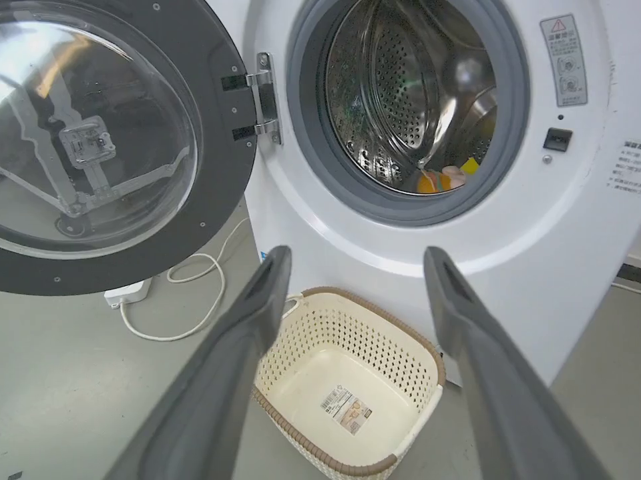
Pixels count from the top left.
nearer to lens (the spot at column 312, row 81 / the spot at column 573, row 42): the spot at column 573, row 42
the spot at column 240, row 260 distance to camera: 991 mm
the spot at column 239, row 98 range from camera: 495 mm
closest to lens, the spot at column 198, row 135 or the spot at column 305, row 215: the spot at column 198, row 135
